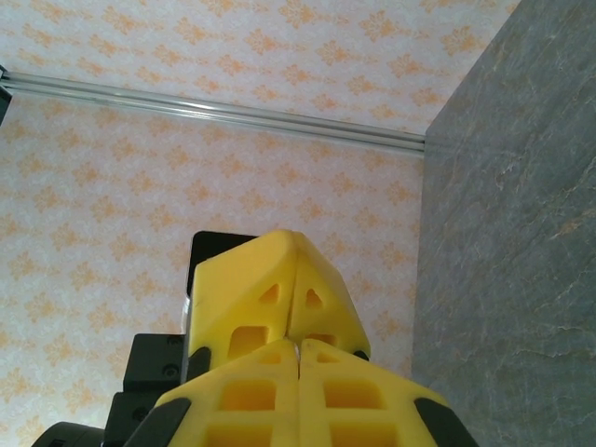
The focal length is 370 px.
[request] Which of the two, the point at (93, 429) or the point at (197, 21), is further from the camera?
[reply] The point at (197, 21).
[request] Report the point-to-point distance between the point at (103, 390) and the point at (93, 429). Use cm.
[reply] Approx. 58.0 cm.
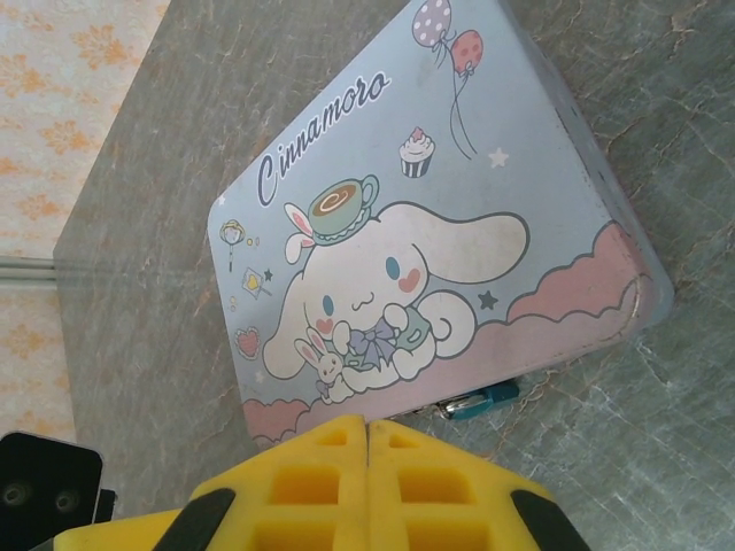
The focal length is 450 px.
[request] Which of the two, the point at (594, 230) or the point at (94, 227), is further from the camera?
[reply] The point at (94, 227).
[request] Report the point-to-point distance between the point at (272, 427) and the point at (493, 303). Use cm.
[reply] Approx. 11.7 cm.
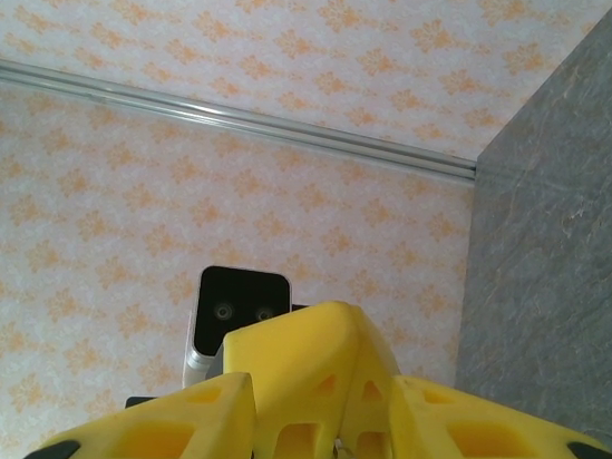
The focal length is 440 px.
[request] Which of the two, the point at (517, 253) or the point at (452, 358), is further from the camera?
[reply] The point at (452, 358).
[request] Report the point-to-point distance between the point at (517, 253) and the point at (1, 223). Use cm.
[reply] Approx. 83.4 cm.
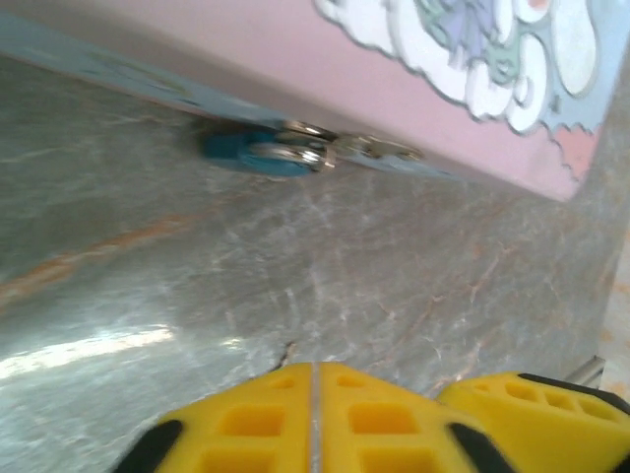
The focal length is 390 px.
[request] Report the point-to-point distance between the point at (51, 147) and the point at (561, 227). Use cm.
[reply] Approx. 35.8 cm.
